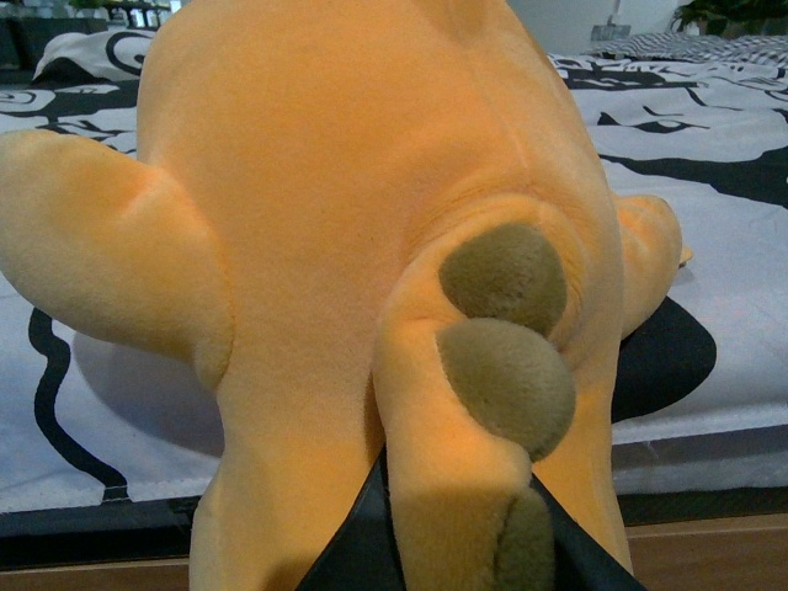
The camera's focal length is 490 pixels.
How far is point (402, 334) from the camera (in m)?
0.072
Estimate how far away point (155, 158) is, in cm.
10.7
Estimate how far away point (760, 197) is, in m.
0.263
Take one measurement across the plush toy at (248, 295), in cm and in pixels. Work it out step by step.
Real size ≈ 18.6 cm
Edge pixels: (21, 295), (665, 295)
Apparent size = 665 - 21 = 644 px
